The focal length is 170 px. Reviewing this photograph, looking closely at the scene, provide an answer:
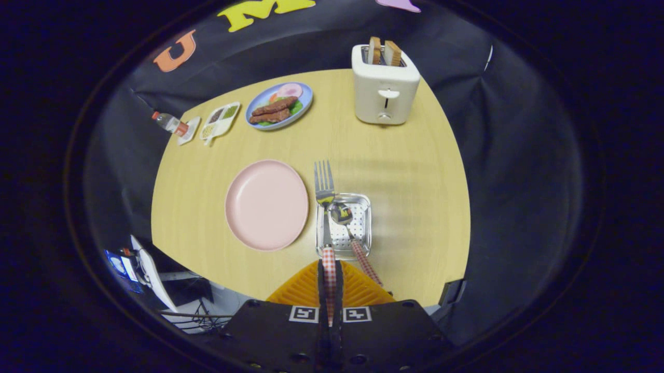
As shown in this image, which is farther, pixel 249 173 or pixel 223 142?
pixel 223 142

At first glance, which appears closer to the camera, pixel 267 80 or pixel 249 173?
pixel 249 173

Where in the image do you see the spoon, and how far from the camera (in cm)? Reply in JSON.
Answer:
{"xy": [348, 228], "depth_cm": 29.8}

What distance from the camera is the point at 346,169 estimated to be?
34.7cm

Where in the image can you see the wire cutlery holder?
[361,204]

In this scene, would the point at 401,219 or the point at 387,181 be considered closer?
the point at 401,219

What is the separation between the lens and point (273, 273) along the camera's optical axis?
0.984ft

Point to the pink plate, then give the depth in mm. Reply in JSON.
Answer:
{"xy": [266, 204], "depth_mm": 339}

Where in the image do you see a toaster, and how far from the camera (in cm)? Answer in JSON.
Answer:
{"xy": [385, 88], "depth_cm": 22.8}

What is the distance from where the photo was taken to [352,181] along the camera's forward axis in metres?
0.339

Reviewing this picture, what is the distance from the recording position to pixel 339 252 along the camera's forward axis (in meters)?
0.290

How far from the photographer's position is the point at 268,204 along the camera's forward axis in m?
0.338

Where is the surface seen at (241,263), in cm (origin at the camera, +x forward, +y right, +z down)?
(31.2, -22.4, 19.9)

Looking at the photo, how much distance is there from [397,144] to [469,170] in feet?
0.804

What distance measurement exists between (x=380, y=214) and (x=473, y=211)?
0.237 meters

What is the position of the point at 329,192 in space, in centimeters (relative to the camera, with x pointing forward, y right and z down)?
(17.8, -0.7, 0.3)

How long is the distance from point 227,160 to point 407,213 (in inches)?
18.67

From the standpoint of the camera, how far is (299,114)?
0.373 meters

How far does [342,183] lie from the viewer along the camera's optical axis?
0.340 meters

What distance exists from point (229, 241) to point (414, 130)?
0.558 metres

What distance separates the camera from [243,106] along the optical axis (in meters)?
0.440
